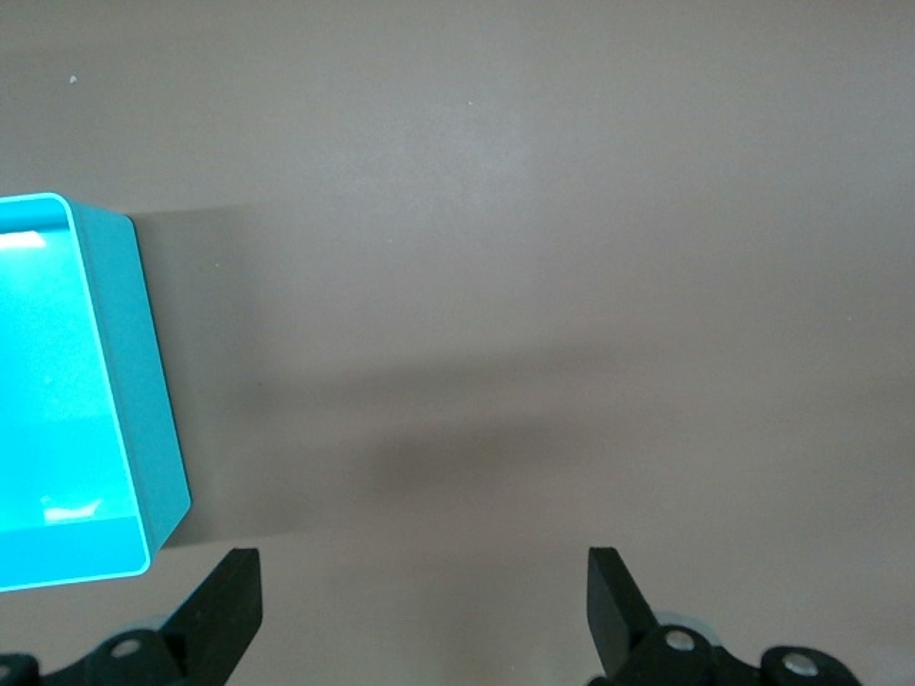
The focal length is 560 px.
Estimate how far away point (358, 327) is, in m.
0.54
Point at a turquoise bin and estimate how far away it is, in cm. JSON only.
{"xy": [93, 482], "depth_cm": 56.5}
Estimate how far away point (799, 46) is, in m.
0.50
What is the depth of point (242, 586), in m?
0.14
